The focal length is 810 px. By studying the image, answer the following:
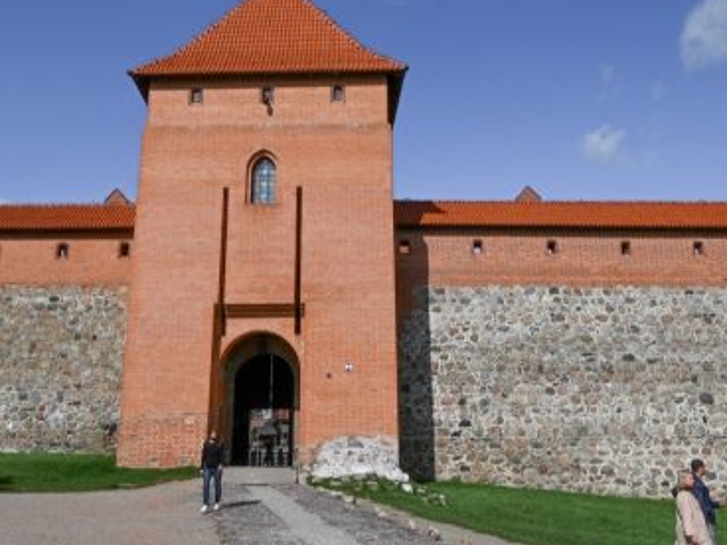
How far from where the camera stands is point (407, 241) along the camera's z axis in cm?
2032

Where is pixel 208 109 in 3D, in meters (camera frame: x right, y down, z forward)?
(-3.77, -3.95, 18.99)

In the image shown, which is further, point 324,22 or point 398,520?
point 324,22

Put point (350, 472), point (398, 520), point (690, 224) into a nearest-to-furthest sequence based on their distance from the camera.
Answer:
point (398, 520) → point (350, 472) → point (690, 224)

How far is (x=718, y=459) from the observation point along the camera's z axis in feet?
63.6

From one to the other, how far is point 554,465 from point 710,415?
3.76 metres

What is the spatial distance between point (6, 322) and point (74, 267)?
209cm

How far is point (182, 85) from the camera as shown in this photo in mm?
19102

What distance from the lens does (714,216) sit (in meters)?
20.7

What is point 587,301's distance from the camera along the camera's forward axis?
66.0ft

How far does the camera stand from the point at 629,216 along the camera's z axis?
67.4ft

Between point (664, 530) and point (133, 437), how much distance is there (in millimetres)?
10296

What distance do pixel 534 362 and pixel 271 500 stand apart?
854 cm

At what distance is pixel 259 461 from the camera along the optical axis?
20.0 meters

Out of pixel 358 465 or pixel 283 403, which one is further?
pixel 283 403

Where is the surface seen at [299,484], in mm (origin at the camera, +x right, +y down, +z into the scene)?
(-1278, 3899, 15715)

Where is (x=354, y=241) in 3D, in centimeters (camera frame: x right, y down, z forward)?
(-27, -76, 1838)

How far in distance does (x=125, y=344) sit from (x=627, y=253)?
12.2 meters

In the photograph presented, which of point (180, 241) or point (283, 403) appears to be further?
point (283, 403)

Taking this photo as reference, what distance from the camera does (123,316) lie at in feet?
65.7

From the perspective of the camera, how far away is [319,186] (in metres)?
18.7

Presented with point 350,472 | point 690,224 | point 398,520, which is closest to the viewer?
point 398,520

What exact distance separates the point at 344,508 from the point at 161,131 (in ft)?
33.6
